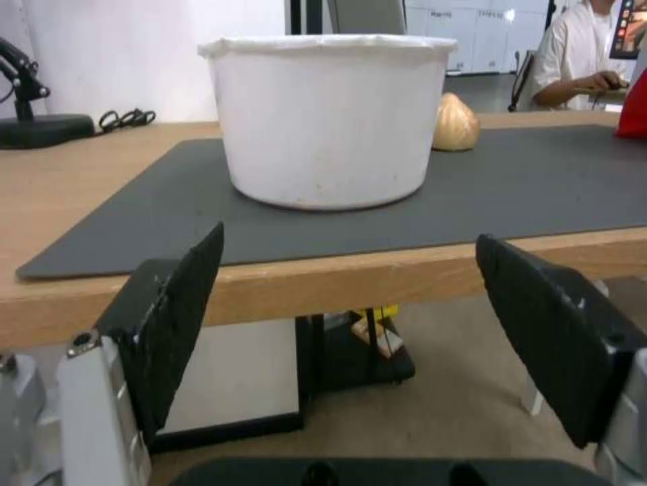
Distance to the spot at pixel 588,51 exceeds distance to the spot at pixel 406,421 by how much?
Answer: 0.693 metres.
Give me the range from the camera to the spot at pixel 337,73.
Answer: 0.227 metres.
Depth reading at the spot at pixel 107,417?
Answer: 0.064 metres.
Which is the closer of the two, the spot at pixel 474,421 or the spot at pixel 272,171?
Answer: The spot at pixel 272,171.
